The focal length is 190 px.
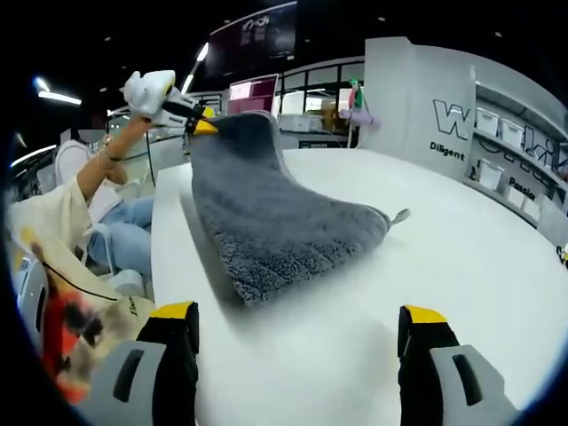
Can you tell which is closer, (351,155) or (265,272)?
(265,272)

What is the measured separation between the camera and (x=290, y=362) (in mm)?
97

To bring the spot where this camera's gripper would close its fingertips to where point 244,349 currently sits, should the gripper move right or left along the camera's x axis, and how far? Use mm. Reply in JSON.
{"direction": "left", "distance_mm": 46}

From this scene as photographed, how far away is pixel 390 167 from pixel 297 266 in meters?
0.716

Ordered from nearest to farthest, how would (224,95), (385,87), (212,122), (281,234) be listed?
(281,234) → (212,122) → (385,87) → (224,95)

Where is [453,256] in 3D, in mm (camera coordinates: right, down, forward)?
(224, 50, 193)

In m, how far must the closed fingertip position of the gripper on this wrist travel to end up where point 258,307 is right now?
0.043

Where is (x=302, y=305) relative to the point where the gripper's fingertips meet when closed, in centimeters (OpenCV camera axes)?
(-0.6, 1.1, 1.2)

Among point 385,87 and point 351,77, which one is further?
point 351,77

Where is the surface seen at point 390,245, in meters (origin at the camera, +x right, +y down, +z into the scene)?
(0.119, 0.030, 0.216)

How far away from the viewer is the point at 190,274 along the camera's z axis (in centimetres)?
15.6

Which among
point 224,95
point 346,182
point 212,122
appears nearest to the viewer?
point 212,122

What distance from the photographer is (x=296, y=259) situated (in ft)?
0.494

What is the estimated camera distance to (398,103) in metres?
1.961

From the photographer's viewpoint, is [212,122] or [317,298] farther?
[212,122]

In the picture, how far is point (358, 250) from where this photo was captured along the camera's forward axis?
17.3 centimetres

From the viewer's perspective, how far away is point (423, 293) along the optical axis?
0.479 feet

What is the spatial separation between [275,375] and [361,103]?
2.747m

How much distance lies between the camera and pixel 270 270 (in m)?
0.140

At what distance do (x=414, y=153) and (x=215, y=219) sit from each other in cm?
277.6

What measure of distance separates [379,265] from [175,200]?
0.346 m

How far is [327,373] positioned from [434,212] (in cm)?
37.7

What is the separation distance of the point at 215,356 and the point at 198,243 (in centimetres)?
13.6

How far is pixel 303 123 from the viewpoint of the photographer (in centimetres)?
224.5

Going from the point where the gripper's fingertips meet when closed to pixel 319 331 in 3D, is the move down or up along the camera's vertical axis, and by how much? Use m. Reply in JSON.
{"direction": "down", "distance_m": 0.024}

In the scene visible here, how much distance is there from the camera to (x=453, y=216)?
31.5 centimetres

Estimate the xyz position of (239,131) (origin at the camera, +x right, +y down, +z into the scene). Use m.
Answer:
(-0.101, -0.161, 0.298)
